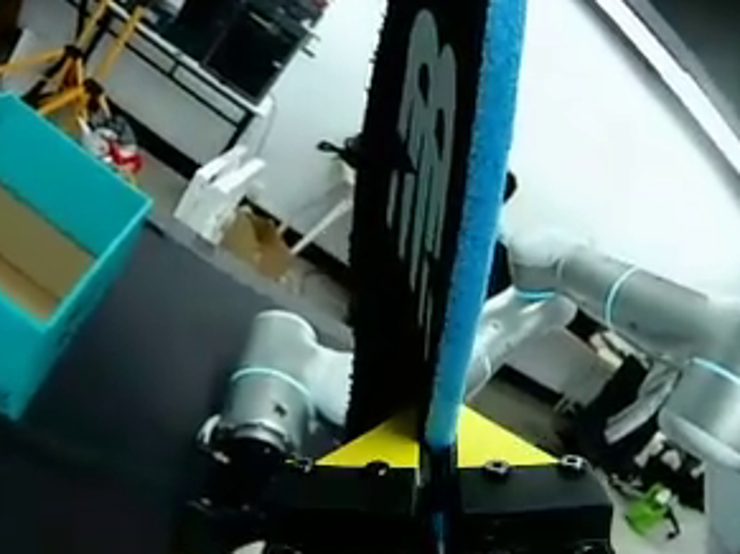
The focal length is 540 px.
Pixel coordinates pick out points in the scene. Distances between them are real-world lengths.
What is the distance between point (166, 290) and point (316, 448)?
1.138ft

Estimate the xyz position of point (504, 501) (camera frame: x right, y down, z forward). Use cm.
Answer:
(2.1, 3.7, 8.0)

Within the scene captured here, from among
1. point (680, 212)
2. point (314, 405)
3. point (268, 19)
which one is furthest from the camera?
point (680, 212)

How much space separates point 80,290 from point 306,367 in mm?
291

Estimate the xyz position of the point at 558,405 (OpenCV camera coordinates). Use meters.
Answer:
(1.569, 1.135, 4.319)

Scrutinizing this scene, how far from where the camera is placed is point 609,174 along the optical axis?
3.438 metres

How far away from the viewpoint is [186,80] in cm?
292.5

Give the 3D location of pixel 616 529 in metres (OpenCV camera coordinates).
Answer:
(1.487, 1.671, 2.898)

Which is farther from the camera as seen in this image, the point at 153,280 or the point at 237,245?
the point at 237,245

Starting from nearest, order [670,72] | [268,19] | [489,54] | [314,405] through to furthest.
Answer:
[489,54] < [314,405] < [268,19] < [670,72]

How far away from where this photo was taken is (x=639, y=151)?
11.132 ft

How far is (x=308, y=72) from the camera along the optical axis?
2.958m

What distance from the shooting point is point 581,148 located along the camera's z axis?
10.963 feet

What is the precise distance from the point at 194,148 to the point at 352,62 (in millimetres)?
1094

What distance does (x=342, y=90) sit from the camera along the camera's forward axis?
301.8 centimetres

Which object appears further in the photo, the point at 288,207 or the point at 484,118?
the point at 288,207

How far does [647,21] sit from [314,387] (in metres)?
3.036

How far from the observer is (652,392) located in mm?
2495

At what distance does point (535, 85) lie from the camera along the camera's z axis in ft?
10.262

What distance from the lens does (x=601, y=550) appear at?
74mm

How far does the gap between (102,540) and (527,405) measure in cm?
391.3

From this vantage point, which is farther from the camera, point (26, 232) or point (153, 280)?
point (153, 280)

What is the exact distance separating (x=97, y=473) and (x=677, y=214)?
4171 millimetres
